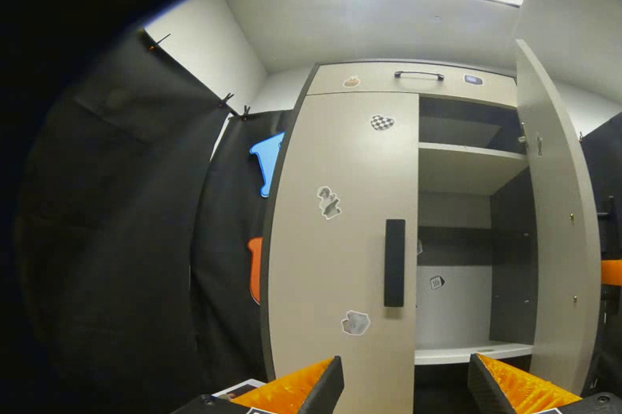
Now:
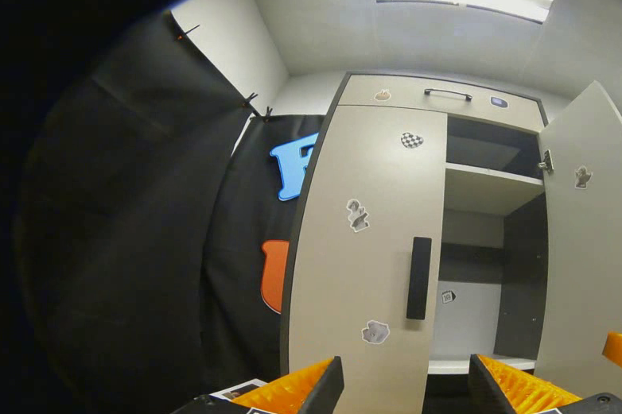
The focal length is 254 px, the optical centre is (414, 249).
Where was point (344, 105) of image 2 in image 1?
[313, 94]
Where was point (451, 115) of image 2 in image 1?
[423, 95]
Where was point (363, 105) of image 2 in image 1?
[331, 93]
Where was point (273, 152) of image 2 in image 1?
[253, 149]
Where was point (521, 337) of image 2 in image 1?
[515, 321]
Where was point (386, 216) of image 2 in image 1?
[358, 201]
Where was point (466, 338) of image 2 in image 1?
[458, 325]
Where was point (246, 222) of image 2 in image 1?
[230, 222]
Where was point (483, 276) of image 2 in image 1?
[473, 258]
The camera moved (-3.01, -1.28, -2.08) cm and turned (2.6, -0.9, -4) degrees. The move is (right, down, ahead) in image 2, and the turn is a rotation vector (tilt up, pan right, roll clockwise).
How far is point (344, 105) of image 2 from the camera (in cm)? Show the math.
Match in image 1: (313, 94)
Lens distortion: too large to triangulate
Estimated depth ≈ 44.7 cm
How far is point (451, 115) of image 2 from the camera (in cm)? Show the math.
Match in image 1: (423, 95)
Lens distortion: too large to triangulate
Estimated depth ≈ 47.2 cm
